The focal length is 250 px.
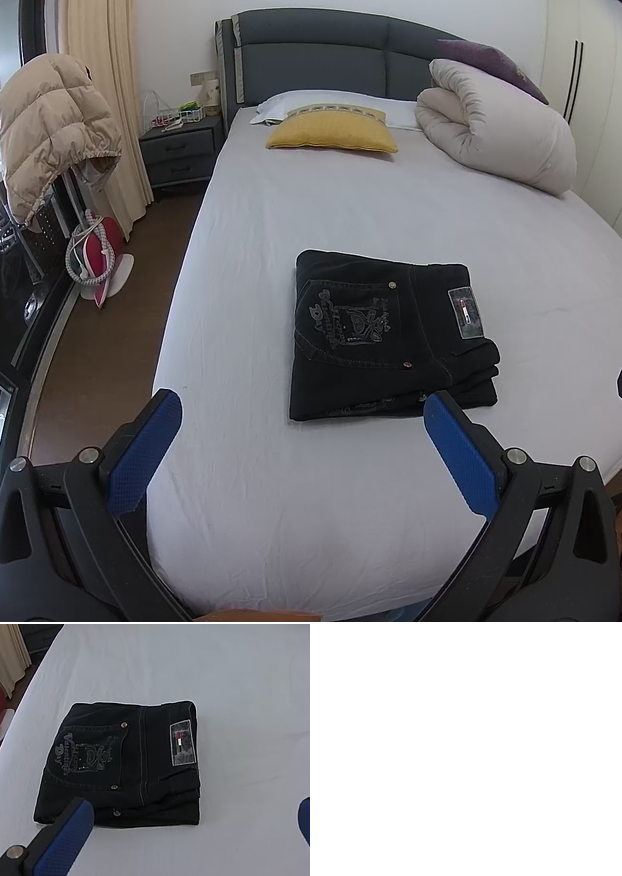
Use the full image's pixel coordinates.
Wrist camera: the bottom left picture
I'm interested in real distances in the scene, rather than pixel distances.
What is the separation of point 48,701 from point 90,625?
500mm

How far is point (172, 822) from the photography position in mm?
339

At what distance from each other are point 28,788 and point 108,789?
0.559ft

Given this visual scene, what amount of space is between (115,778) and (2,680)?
1.576 m

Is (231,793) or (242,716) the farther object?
(242,716)

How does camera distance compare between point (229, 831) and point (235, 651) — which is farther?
point (235, 651)

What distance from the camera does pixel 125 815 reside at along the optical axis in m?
0.345

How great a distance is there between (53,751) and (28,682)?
5.160 feet

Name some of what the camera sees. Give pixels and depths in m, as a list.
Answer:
- white bed [276, 687]: 0.511 m

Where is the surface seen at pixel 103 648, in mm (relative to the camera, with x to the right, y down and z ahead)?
(-171, -313, 736)

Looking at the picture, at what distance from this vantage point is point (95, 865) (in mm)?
312

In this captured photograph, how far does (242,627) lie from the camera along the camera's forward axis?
0.755m

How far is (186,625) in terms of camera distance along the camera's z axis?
0.793m

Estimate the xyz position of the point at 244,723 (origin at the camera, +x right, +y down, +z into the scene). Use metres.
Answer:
(0.168, -0.048, 0.448)

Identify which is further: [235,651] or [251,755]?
[235,651]

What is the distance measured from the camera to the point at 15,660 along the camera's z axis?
1580 mm

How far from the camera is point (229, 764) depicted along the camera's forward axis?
39.4cm

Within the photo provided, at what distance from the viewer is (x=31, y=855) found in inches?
3.12
